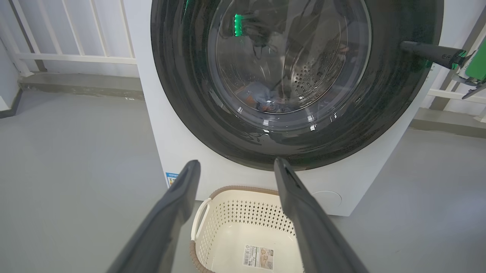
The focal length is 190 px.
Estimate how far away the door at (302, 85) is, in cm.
32.3
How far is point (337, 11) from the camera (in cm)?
29.1
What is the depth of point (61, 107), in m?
1.070
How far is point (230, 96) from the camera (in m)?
0.394
